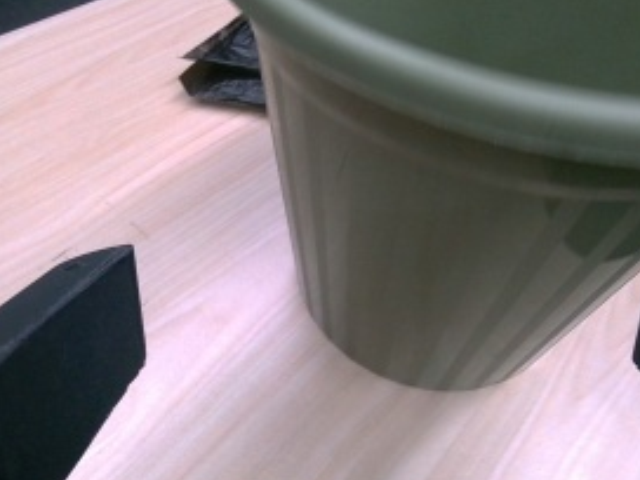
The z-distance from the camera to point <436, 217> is 15 centimetres.
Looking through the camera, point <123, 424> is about 26 centimetres away.
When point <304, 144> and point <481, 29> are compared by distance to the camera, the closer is point <304, 144>.
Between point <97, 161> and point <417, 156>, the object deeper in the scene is point <97, 161>.
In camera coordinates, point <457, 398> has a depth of 27 centimetres.
